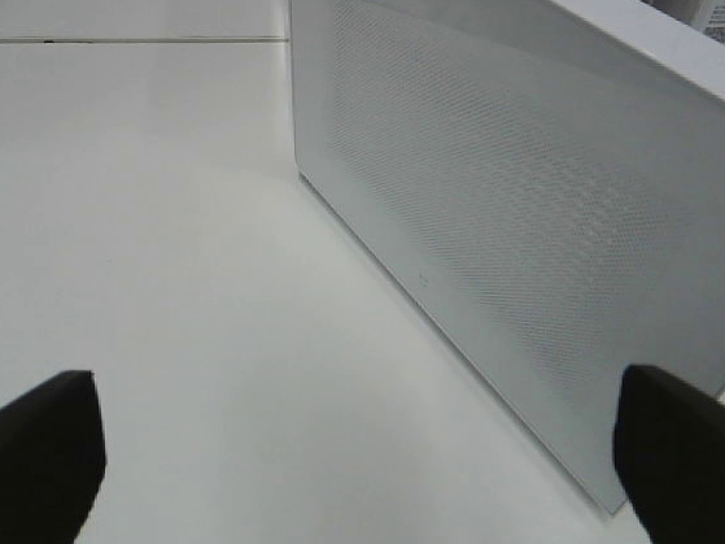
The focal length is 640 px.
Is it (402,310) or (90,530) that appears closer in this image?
(90,530)

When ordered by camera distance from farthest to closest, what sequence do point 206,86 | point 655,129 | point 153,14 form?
point 153,14 > point 206,86 > point 655,129

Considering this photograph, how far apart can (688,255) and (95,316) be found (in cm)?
37.5

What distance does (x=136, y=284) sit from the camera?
47.0cm

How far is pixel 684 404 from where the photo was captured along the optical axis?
102 mm

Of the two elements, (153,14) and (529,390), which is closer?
(529,390)

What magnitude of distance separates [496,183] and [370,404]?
168 mm

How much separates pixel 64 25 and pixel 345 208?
0.44 metres

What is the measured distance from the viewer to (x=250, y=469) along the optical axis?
1.253 feet

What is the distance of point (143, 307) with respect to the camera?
45.7 centimetres

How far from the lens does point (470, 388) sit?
1.378 ft

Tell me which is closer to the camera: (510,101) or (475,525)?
(510,101)

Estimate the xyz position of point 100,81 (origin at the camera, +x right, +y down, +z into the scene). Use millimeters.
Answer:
(-262, -191, 639)

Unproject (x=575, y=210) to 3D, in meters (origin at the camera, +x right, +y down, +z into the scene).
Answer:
(0.095, -0.027, 0.285)

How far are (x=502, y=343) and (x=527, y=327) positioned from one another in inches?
1.26

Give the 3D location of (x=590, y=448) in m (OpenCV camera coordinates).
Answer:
(0.123, 0.095, 0.352)

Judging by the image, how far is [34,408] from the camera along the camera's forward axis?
3.94 inches

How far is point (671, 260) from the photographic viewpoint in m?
0.25

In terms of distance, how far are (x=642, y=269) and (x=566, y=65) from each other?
8.9cm

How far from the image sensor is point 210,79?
64.4cm

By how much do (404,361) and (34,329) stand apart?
0.25 meters

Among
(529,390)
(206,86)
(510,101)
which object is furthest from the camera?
(206,86)

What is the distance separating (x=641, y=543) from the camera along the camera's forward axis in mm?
361
